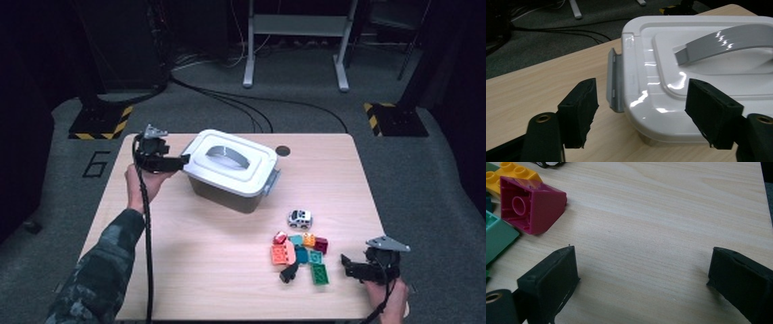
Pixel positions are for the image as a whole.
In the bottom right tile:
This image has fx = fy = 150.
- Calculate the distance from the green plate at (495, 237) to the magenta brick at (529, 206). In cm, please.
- 2.9 cm
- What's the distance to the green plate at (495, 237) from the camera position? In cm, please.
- 9.7 cm
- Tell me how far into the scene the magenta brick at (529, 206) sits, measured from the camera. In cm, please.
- 10.4 cm
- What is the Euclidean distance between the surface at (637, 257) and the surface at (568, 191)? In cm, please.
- 9.1 cm
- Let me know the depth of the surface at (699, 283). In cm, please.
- 9.6 cm
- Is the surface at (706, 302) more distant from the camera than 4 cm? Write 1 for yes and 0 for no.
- 1
